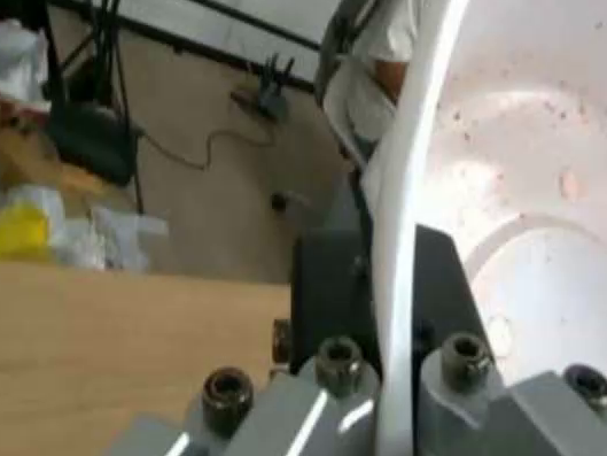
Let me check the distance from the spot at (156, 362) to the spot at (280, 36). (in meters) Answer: approx. 2.761 meters
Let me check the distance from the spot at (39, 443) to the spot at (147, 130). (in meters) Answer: approx. 2.074 meters
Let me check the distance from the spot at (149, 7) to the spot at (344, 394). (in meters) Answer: approx. 3.020 meters
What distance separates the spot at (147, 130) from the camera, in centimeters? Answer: approx. 248.3 centimeters
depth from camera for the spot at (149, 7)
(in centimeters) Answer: approx. 287.7 centimeters
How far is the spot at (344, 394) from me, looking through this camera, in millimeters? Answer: approx. 101 millimeters
